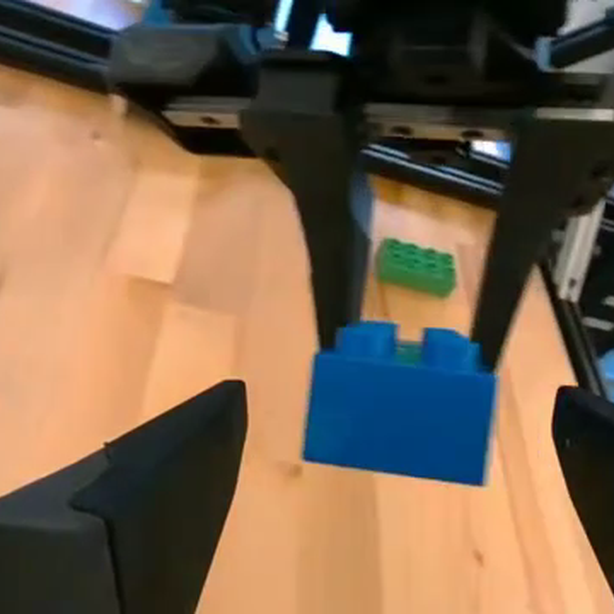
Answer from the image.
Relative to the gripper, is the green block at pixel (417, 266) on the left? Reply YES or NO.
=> NO
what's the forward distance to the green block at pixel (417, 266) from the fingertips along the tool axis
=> 0.342 metres
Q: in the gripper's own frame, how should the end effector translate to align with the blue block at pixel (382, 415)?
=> left 0.003 metres, down 0.011 metres
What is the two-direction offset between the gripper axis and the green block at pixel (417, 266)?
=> right 0.042 metres, down 0.064 metres
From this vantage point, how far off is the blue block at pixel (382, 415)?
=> 0.128 metres
